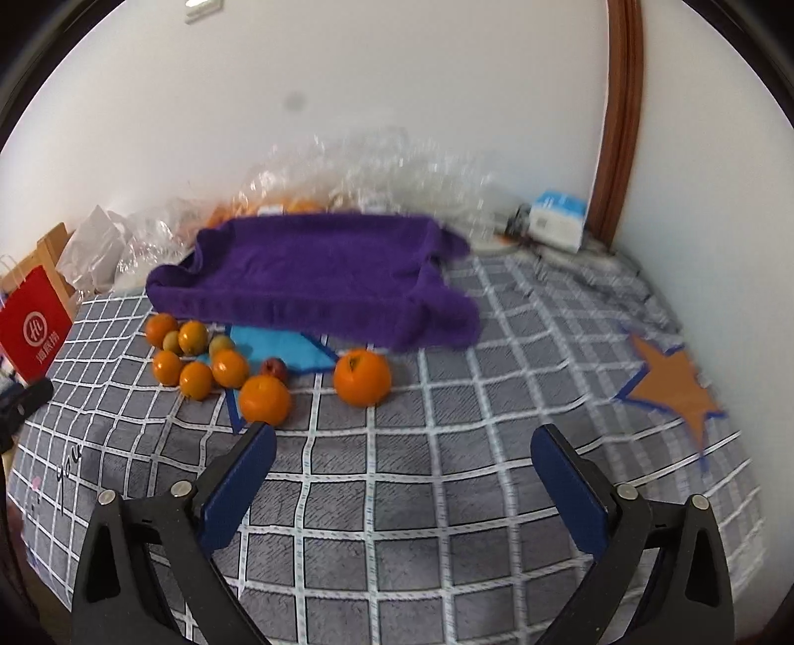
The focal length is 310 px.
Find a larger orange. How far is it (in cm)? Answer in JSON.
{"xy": [362, 375], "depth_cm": 20.7}
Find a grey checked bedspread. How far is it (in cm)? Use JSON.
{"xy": [406, 520], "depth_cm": 15.7}
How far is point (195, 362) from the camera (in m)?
0.215
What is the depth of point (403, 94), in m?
0.407
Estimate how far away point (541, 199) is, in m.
0.445
